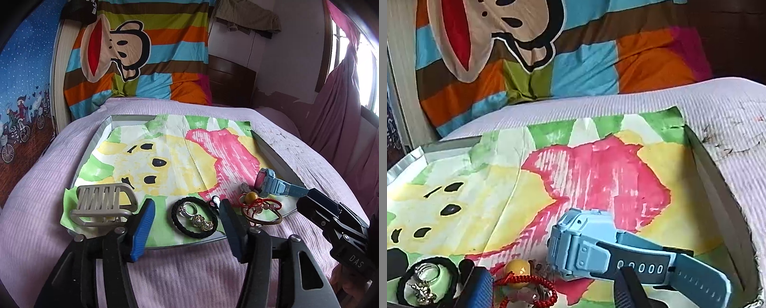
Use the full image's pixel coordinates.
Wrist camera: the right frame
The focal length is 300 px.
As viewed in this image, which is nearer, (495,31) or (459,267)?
(459,267)

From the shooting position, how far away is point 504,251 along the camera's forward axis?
8.65 inches

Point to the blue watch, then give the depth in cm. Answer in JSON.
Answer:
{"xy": [596, 255], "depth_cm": 14.9}

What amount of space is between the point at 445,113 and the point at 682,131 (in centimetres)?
125.6

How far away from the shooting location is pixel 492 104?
4.093ft

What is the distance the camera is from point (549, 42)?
4.384 feet

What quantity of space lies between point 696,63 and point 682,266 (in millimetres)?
1264

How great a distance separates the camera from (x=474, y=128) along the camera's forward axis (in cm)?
46.9

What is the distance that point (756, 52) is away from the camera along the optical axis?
1.306m

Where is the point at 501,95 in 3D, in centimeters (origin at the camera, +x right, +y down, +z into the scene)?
(-31.4, -25.8, 125.2)

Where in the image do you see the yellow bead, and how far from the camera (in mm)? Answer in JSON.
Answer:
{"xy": [520, 268], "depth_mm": 165}

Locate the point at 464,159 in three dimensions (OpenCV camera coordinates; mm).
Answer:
(-143, 5, 370)

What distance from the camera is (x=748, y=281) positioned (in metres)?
0.136

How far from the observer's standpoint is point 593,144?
0.334 m

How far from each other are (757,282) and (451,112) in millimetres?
1394

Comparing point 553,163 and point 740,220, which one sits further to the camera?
point 553,163

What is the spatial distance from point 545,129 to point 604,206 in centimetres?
13.5

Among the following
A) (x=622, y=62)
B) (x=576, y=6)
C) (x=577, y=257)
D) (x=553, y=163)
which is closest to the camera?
(x=577, y=257)

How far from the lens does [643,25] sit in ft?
4.112
